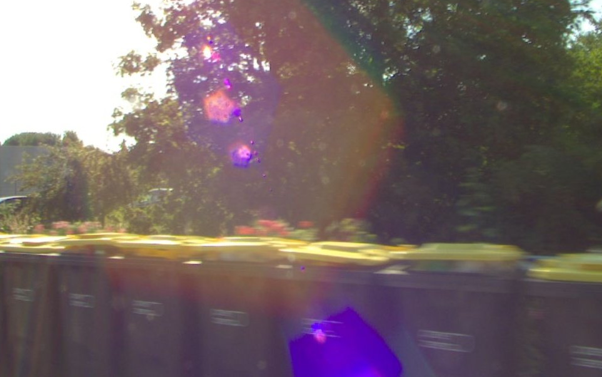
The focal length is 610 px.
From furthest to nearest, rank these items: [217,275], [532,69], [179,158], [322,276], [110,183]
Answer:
1. [110,183]
2. [532,69]
3. [179,158]
4. [217,275]
5. [322,276]

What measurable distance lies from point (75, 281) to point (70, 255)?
0.17 metres

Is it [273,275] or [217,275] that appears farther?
[217,275]

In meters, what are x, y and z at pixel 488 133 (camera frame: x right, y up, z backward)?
(4.20, 1.20, -14.03)

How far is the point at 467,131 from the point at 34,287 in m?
11.8

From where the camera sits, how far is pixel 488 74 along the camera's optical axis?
1402 cm

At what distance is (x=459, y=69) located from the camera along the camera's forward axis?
45.6 ft

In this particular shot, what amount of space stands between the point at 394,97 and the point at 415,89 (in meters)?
1.21

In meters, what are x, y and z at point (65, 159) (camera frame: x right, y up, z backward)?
(-5.51, 0.66, -14.08)

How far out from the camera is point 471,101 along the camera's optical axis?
14813mm

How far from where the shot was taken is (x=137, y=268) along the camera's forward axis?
3.57 meters

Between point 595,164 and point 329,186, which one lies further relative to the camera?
point 329,186

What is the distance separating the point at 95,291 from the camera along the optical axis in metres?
3.83

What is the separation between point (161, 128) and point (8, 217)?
3.79 metres

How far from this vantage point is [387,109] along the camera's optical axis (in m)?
13.8

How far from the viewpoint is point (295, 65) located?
48.7 ft

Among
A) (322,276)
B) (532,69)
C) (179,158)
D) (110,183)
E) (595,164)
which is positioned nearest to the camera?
(322,276)

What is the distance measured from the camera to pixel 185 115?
47.2ft

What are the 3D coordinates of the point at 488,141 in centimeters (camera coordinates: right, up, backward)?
(422, 101, -1408)

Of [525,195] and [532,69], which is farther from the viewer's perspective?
[532,69]

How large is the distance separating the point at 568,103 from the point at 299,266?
1206cm

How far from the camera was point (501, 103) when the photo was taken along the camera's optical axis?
14.3m

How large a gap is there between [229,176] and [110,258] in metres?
8.37
